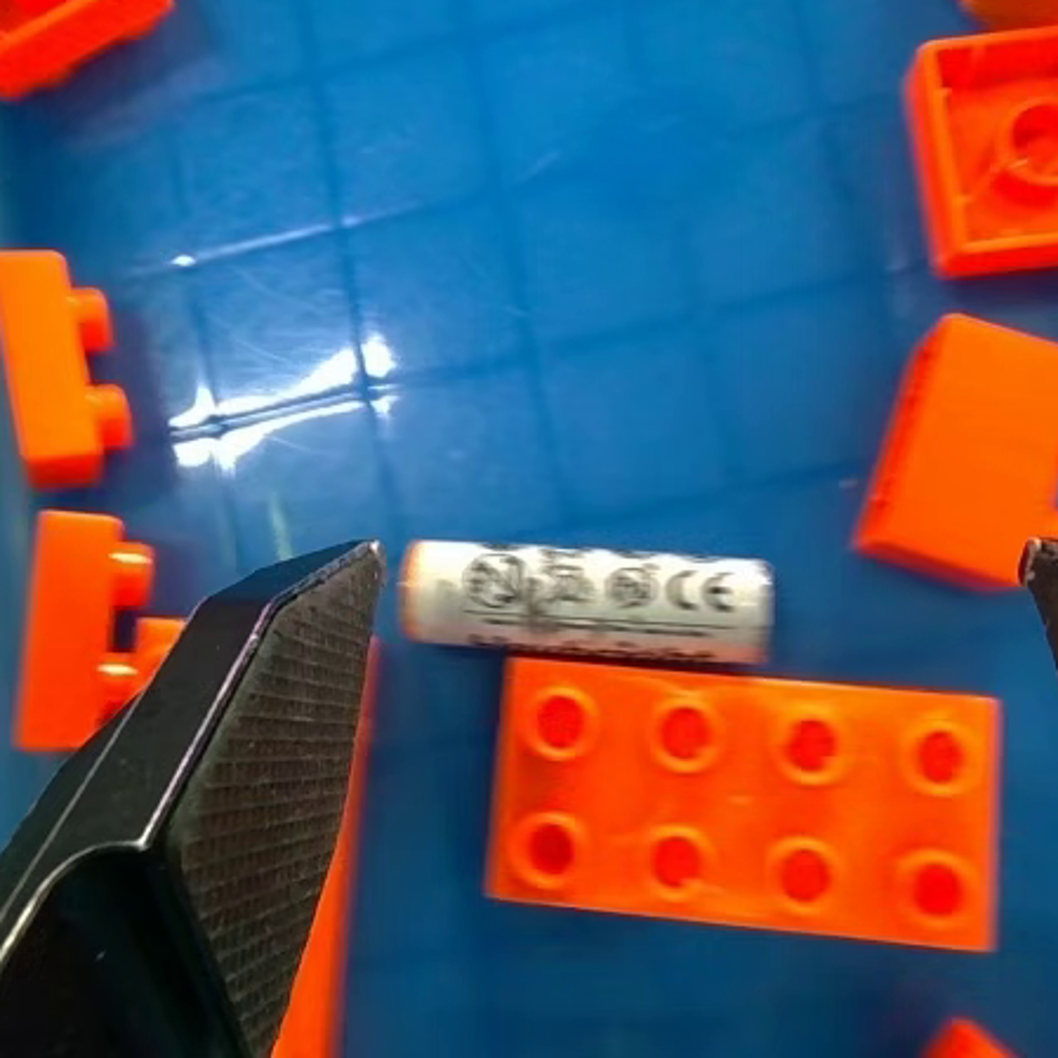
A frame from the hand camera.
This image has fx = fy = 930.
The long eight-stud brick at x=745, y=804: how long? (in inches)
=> 2.4 inches
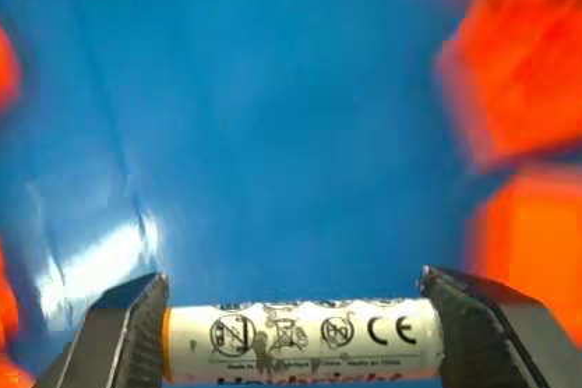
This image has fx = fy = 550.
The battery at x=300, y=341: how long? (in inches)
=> 1.9 inches
